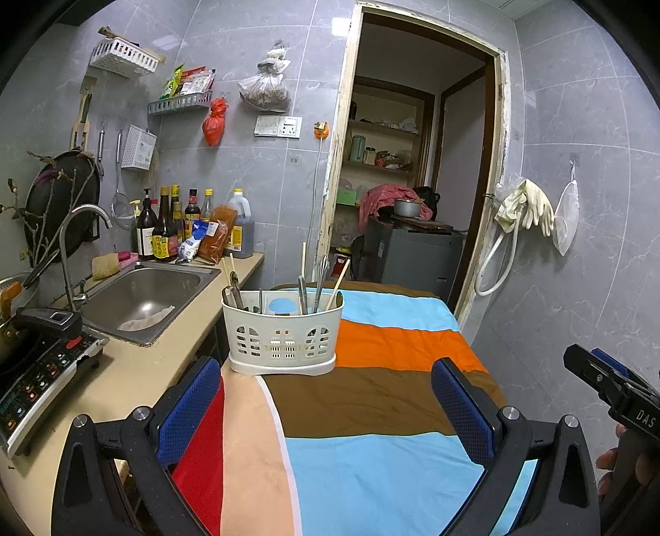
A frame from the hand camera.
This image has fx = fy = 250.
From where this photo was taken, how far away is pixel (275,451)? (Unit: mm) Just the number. 265
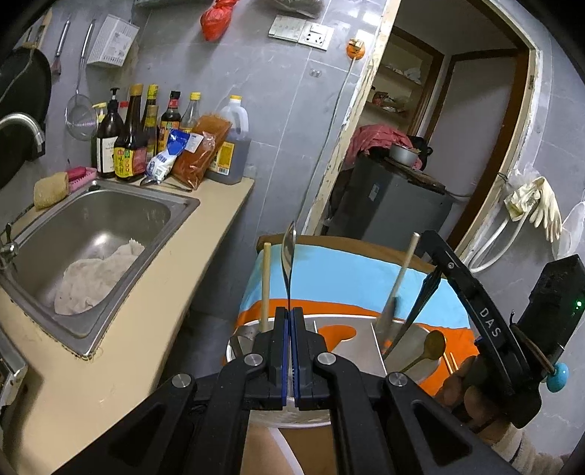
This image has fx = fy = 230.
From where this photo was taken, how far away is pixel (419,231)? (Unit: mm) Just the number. 1212
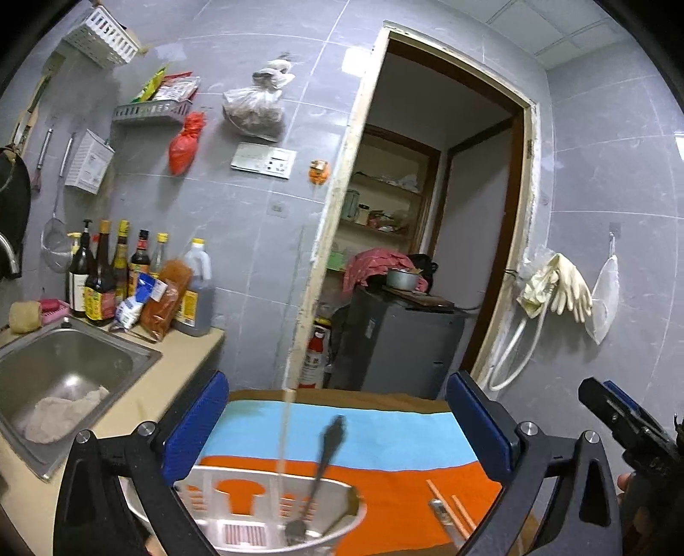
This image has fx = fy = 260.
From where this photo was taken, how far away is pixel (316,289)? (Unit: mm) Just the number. 757
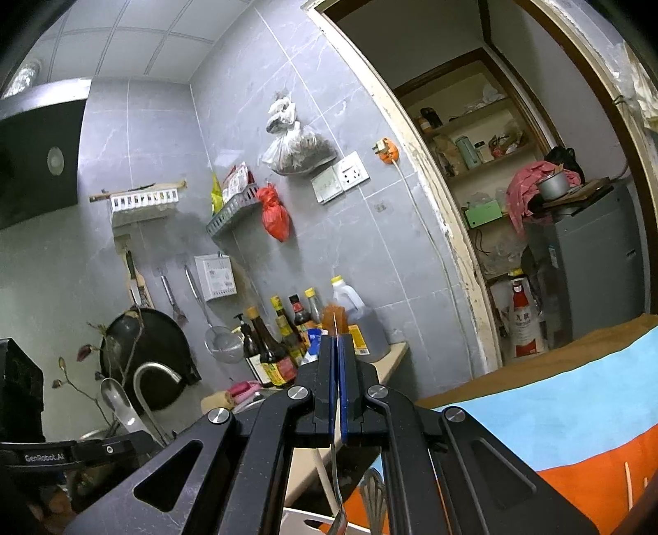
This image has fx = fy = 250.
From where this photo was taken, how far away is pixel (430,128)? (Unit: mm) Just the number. 1522
